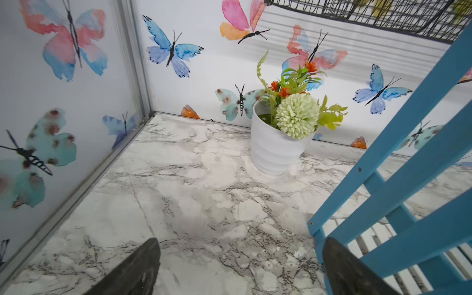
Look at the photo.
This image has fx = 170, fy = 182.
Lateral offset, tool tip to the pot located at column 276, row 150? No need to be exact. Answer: 7 cm to the right, approximately.
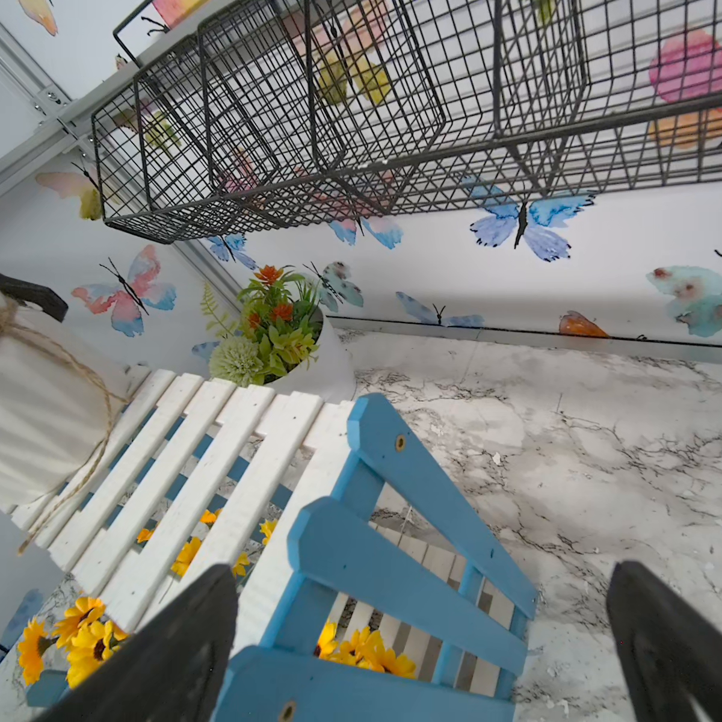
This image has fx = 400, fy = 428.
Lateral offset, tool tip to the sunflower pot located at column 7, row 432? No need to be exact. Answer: 20 cm to the left, approximately.
